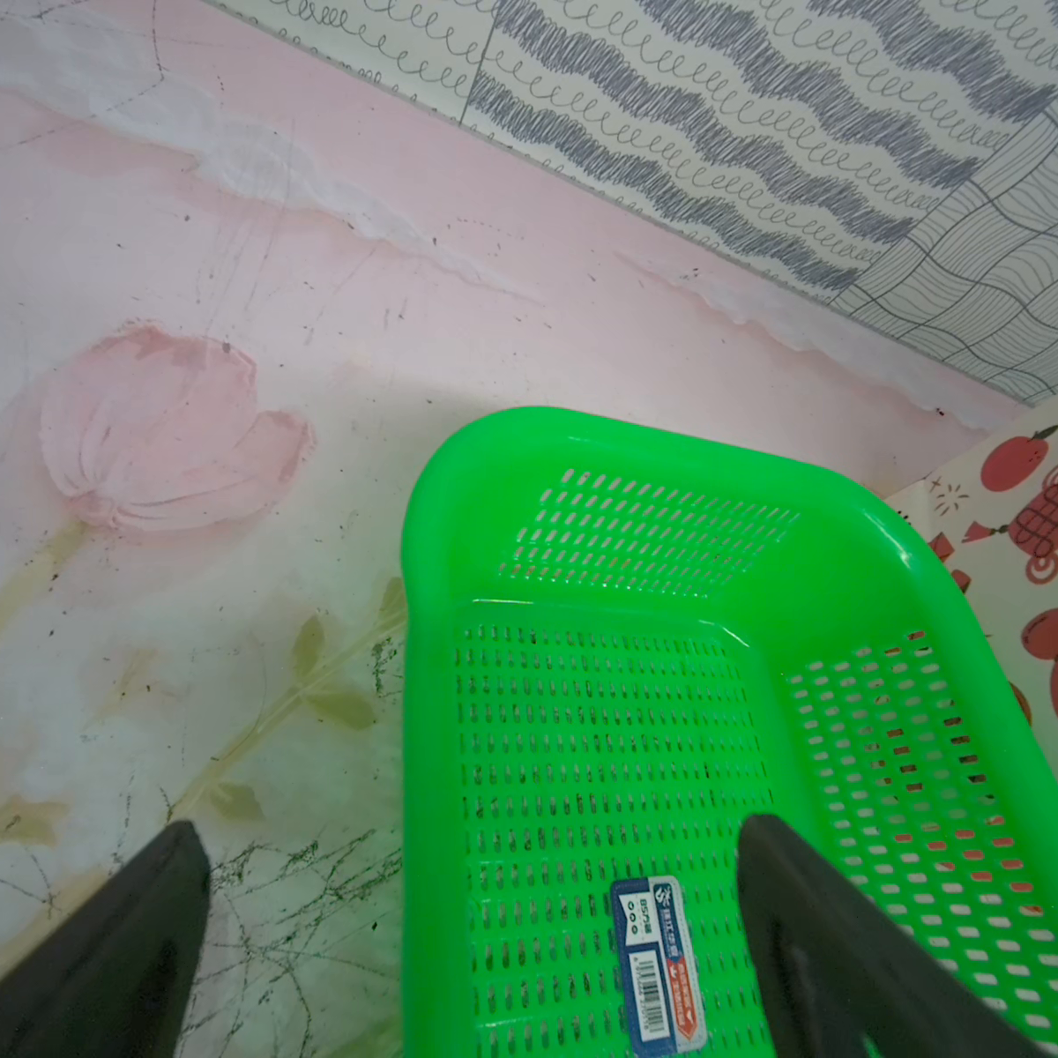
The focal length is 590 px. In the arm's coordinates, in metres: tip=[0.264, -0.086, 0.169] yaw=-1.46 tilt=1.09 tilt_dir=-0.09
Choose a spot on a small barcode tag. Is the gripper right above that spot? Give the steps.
Small barcode tag: at (645, 964)
Spot straight below the gripper: (322, 895)
Gap right in the picture ≈ 0.129 m
Gap up in the picture ≈ -0.020 m
Picture right, in the arm's axes = (cos(yaw), sin(yaw)) = (cos(-1.46), sin(-1.46)) = (0.111, -0.994)
Picture up, in the arm's axes = (-sin(yaw), cos(yaw)) = (0.994, 0.111)
Move = gap right × picture right + gap up × picture up = 0.129 × (0.111, -0.994) + (-0.020) × (0.994, 0.111) = (-0.006, -0.130) m
Goal = tip + move = (0.264, -0.086) + (-0.006, -0.130) = (0.258, -0.216) m
Length of the move = √((-0.006)² + (-0.130)²) = 0.130 m
Lined up (within 0.02 m)? 0.130 ≥ 0.02, so no
